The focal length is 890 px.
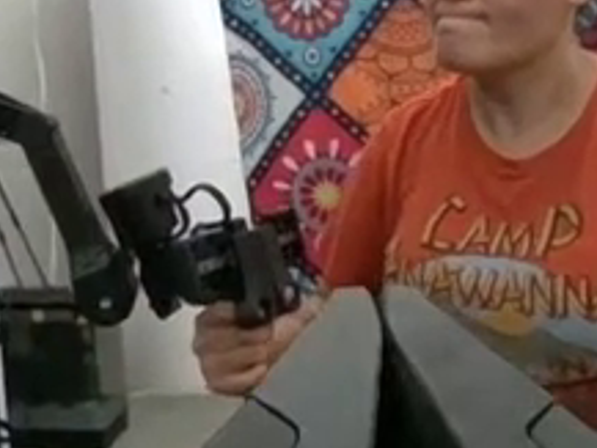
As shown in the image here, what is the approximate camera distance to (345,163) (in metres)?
1.988

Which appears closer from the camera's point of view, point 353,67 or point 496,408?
point 496,408

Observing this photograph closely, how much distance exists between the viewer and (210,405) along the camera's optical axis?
11.041 ft

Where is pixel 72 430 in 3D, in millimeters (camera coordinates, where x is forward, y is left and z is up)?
(3024, 754, -683)

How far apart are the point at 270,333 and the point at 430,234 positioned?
1.227ft

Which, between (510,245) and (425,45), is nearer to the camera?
(510,245)

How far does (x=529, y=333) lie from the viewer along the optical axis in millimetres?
883

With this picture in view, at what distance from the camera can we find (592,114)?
0.922 metres

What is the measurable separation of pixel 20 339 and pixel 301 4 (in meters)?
1.664

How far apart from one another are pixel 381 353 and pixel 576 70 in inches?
35.89

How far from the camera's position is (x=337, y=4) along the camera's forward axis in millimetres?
1921

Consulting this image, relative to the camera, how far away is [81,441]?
9.937 ft

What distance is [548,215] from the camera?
0.902 m

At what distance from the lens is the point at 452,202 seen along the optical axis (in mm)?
960

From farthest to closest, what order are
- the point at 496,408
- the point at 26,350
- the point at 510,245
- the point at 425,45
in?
the point at 26,350, the point at 425,45, the point at 510,245, the point at 496,408

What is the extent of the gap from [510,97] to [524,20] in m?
0.086

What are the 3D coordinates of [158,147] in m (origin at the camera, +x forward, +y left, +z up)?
(3.341, 0.528, 0.293)

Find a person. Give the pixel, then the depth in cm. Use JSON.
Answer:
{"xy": [565, 182], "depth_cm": 90.8}
